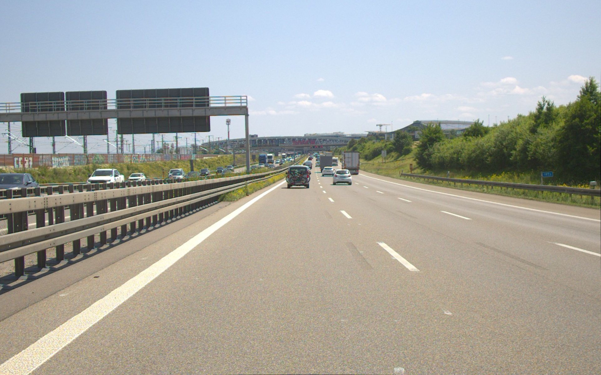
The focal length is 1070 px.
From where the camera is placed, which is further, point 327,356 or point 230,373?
point 327,356

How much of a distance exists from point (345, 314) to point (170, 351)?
113 inches

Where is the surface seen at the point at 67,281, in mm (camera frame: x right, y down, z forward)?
(-3183, 1335, 14758)

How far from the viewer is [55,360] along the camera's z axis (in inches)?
338

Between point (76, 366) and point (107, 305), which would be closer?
point (76, 366)

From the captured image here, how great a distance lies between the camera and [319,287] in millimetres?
14100

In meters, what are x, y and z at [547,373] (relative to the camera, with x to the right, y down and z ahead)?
(1.89, 1.43, 8.14)

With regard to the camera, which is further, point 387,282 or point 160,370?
point 387,282

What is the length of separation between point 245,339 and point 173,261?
8.40 meters

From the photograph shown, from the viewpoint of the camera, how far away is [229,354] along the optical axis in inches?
353

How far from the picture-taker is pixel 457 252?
20.2 m

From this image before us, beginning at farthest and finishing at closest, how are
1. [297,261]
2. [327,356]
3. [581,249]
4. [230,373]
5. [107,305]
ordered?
[581,249], [297,261], [107,305], [327,356], [230,373]

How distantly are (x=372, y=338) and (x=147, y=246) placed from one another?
12.3 meters

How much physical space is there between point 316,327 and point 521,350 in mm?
2144

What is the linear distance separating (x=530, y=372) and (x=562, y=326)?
2.56 m

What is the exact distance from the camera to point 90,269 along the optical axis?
16546 mm

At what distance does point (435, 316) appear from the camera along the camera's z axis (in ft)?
37.1

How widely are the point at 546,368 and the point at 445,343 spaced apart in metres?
1.35

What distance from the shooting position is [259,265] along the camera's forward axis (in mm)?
17272

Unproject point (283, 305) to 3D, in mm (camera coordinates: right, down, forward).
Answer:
(-173, 1382, 12231)

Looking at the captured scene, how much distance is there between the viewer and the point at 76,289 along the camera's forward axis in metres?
13.7

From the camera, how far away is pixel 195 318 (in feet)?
36.3

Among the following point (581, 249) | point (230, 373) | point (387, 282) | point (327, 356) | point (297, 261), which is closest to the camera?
point (230, 373)
